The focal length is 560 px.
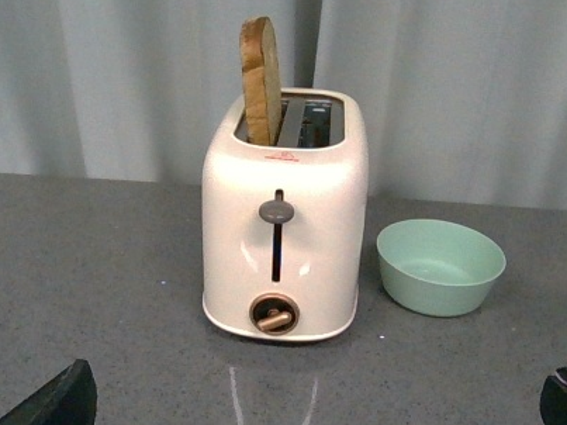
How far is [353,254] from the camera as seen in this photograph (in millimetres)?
434

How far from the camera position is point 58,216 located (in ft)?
2.212

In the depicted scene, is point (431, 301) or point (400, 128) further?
point (400, 128)

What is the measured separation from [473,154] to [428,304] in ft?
0.944

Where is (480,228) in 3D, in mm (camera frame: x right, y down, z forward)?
(239, 21, 690)

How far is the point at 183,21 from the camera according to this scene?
2.232 ft

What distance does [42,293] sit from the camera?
0.525 meters

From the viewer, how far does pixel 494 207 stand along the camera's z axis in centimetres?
74.8

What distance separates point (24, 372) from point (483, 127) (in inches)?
22.57

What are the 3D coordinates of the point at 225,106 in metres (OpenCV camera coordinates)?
(-0.070, -0.126, 0.688)

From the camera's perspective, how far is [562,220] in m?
0.722

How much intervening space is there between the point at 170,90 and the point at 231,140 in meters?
0.322

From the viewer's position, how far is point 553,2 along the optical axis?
636 mm

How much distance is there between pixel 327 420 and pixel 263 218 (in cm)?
15.3

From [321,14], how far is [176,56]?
189 millimetres

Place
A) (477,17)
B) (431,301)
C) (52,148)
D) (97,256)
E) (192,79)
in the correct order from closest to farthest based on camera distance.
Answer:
(431,301) → (97,256) → (477,17) → (192,79) → (52,148)

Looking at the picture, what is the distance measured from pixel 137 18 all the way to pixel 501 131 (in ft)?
1.496

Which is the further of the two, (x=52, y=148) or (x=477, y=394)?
(x=52, y=148)

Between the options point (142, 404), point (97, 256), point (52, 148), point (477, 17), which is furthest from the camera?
point (52, 148)

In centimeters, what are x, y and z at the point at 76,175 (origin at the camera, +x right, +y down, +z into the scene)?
(-29.3, -5.2, 79.2)

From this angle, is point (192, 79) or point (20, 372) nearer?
point (20, 372)

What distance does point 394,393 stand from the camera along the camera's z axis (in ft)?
1.395

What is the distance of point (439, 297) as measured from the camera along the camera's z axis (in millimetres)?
495
